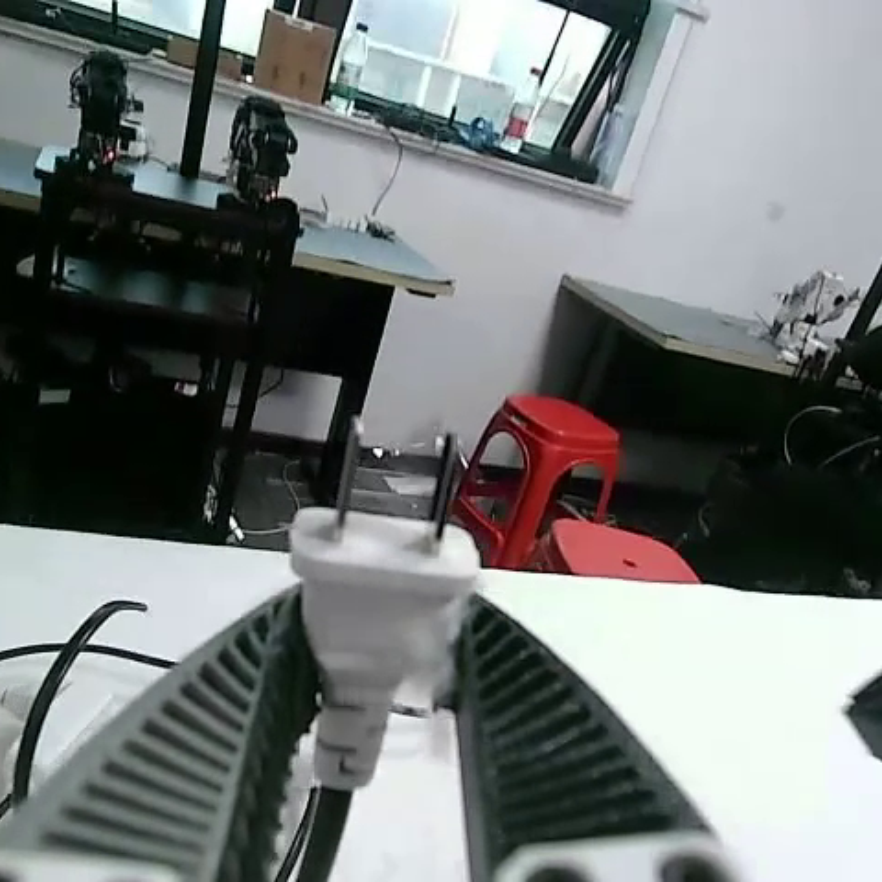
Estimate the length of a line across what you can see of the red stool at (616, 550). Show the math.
Actual size ≈ 26.9 cm
Opposite edges: (537, 544), (678, 556)
Apparent size = √((678 − 537)² + (556 − 544)²) = 142 px
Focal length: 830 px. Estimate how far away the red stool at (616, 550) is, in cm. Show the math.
Depth = focal length × actual size ÷ apparent size = 830 × 26.9 ÷ 142 = 157.2 cm
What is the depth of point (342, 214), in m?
2.173
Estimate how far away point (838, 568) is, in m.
1.890
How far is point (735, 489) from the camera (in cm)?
218.5
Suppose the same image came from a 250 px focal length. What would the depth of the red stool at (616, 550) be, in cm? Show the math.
Depth = focal length × actual size ÷ apparent size = 250 × 26.9 ÷ 142 = 47.4 cm
